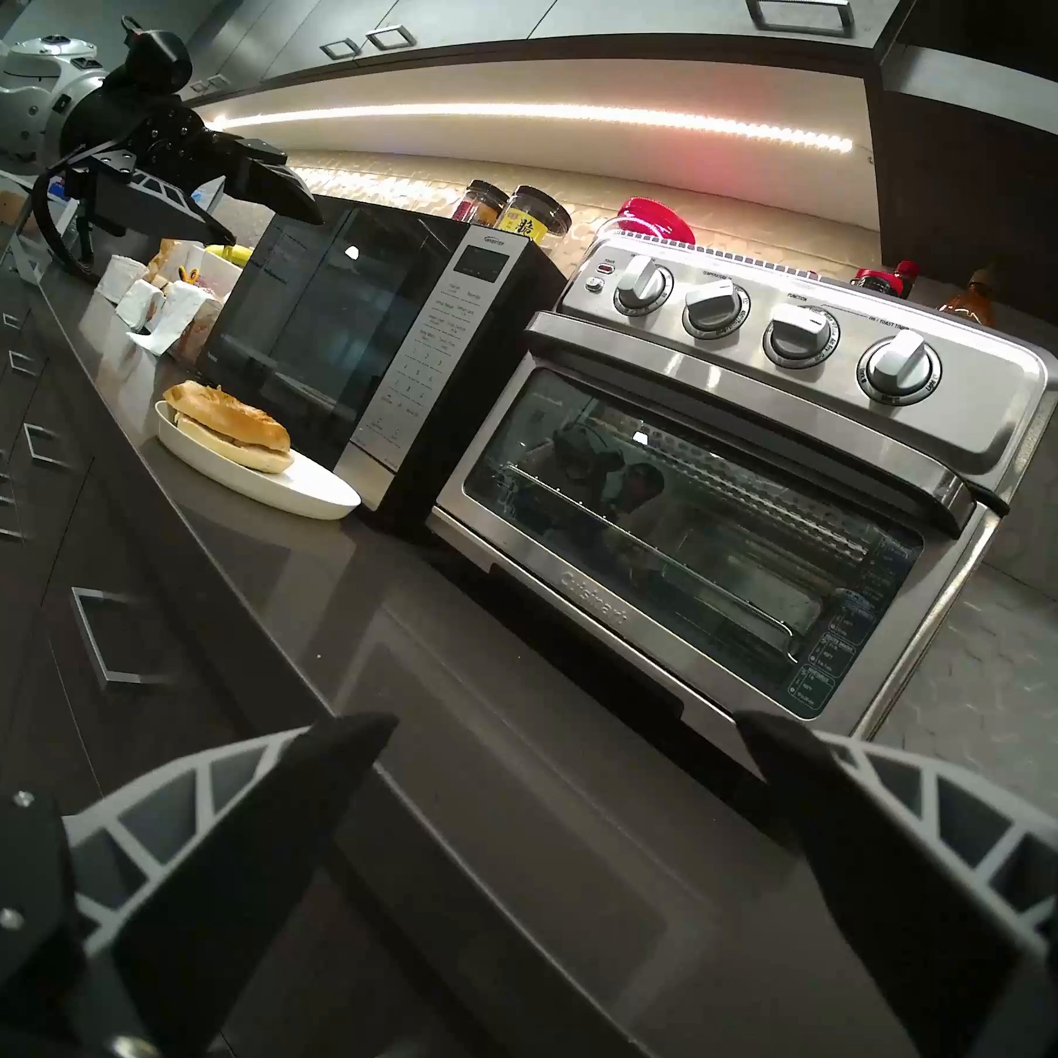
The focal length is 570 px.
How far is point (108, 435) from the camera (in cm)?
40.7
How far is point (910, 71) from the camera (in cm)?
43.7
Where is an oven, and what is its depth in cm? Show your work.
Pixel: (763, 532)
Edge pixels: (635, 666), (839, 285)
Span in pixels = √((839 - 635)² + (666 - 285)²) = 432 px
Real span ≈ 29.7 cm
Depth = focal length × real span / span in pixels = 570 × 29.7 / 432 = 39.2 cm
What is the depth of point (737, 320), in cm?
39.7
